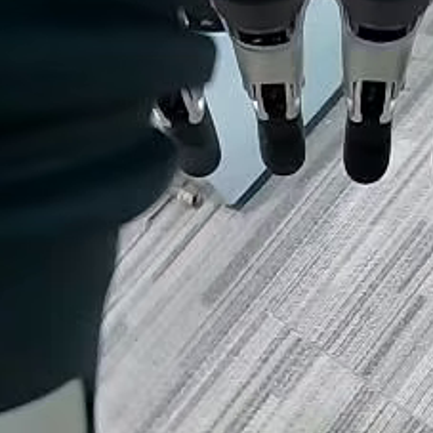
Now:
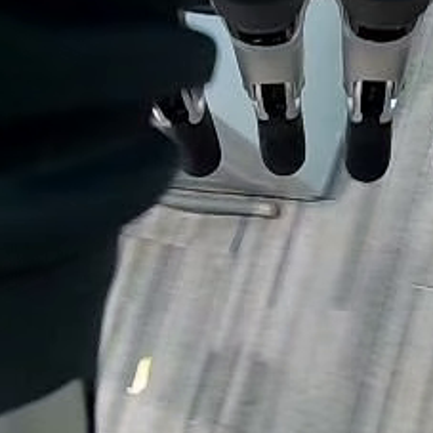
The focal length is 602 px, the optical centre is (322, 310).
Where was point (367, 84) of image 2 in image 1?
on the gripper
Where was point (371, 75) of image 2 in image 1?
on the gripper
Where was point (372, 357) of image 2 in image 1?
[209, 355]
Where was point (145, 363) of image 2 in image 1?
hidden
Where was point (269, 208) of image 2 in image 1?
[193, 200]
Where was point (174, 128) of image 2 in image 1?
on the gripper
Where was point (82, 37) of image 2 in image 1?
on the gripper
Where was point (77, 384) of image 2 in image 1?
on the gripper
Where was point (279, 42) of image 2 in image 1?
on the gripper
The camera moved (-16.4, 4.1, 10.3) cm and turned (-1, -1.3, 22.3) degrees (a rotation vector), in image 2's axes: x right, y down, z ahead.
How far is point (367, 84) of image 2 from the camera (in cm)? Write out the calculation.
Match in image 1: it moves with the camera, so can't triangulate
Depth by eye ≈ 16.6 cm
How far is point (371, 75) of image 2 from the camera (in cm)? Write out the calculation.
Match in image 1: it moves with the camera, so can't triangulate
Depth by eye ≈ 16.2 cm
